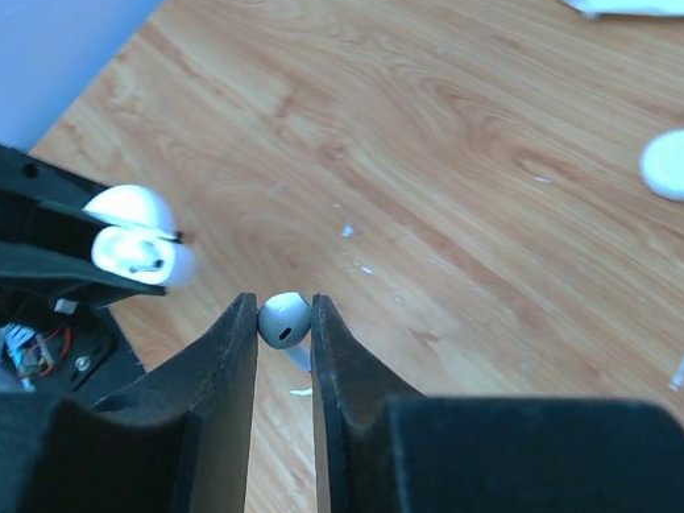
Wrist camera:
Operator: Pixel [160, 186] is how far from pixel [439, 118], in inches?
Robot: 12in
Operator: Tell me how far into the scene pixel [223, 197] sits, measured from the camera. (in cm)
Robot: 52cm
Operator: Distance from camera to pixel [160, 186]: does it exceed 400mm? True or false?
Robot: true
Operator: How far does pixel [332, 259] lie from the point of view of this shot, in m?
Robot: 0.44m
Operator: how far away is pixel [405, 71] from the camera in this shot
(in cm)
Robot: 48cm
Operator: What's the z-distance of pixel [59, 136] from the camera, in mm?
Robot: 674mm
